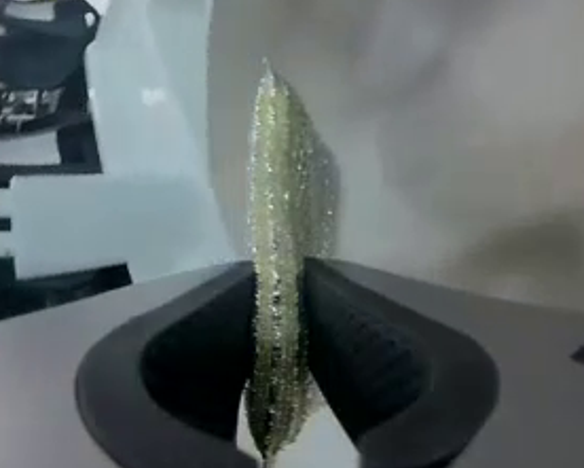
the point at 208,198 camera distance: 20.0 cm
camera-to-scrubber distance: 10.5 cm
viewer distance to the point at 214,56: 16.3 cm
